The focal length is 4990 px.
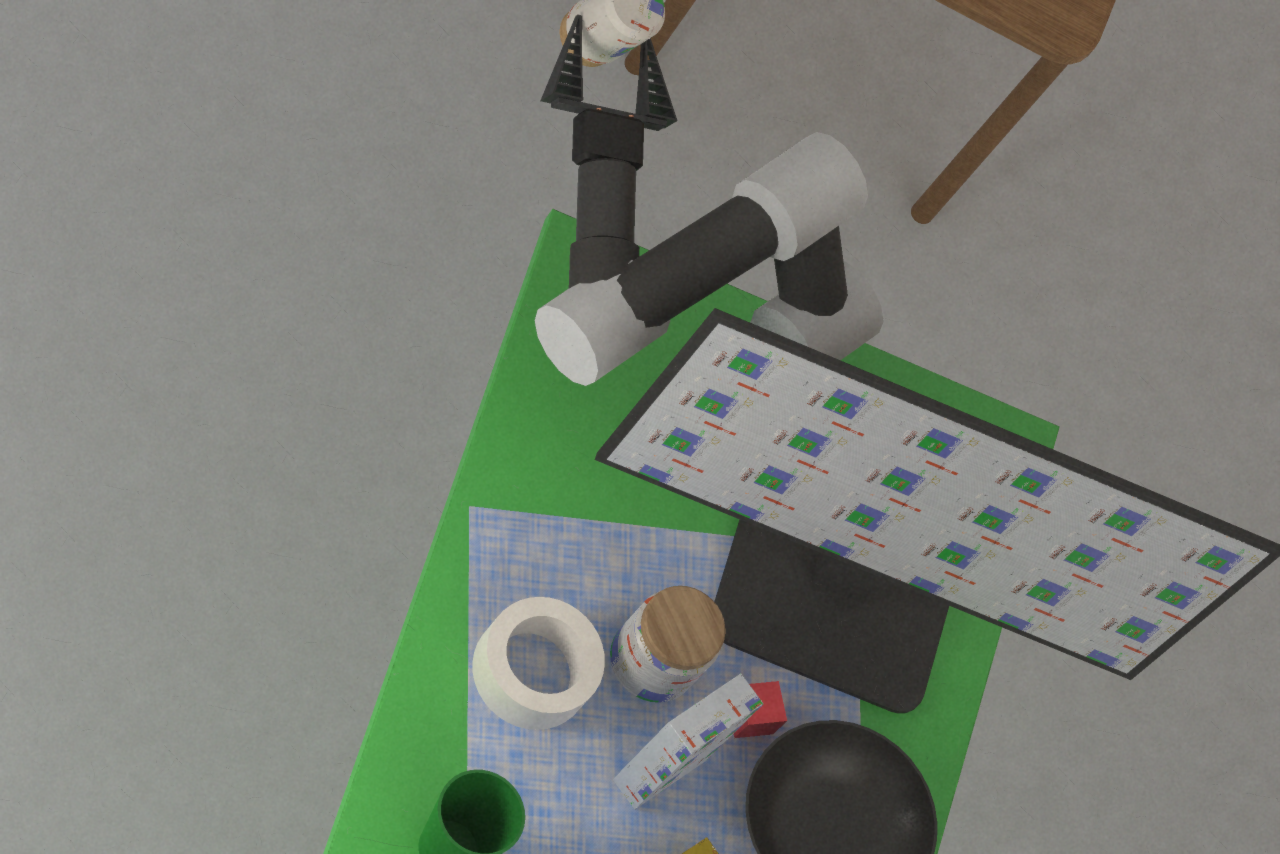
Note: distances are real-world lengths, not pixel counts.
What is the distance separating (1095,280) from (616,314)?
1502 mm

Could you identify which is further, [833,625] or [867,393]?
[833,625]

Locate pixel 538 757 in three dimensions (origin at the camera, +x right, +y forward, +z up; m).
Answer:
(-0.093, 4.593, -0.304)

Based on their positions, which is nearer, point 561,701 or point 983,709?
point 561,701

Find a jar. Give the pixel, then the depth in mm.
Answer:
(667, 643), 4565 mm

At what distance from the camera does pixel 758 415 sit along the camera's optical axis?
14.617ft

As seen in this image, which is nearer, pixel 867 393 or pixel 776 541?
pixel 867 393

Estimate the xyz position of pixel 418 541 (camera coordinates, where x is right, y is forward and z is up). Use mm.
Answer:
(-244, 5499, -126)

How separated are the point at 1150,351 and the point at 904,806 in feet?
4.43

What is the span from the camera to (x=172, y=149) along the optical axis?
5.59 metres

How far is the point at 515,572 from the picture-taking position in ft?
15.28

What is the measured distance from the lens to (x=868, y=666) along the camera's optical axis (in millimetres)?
4723

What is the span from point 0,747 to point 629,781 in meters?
0.95

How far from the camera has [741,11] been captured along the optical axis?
5.89 metres

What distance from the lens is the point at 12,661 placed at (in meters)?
5.30

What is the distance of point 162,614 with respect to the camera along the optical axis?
5372mm

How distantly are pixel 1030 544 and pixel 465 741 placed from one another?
0.55m

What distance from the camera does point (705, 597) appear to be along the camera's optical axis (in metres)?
4.59
